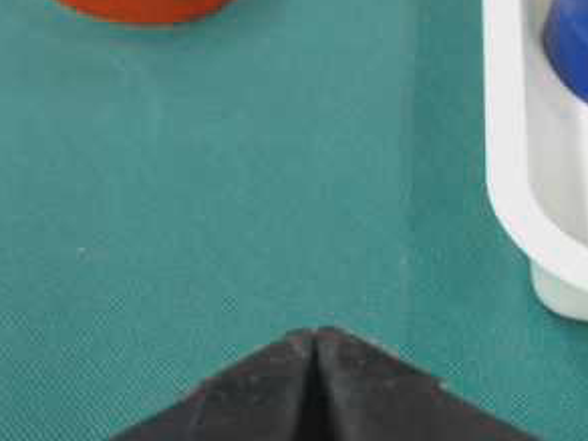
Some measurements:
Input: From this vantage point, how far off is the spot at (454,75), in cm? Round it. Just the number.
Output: 41
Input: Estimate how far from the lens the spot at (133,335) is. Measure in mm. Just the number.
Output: 317
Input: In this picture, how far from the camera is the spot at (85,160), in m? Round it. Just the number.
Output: 0.36
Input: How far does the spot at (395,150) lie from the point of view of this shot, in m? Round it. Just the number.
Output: 0.38
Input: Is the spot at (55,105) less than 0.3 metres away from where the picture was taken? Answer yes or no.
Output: No.
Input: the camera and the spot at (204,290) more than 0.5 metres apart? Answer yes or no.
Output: No.
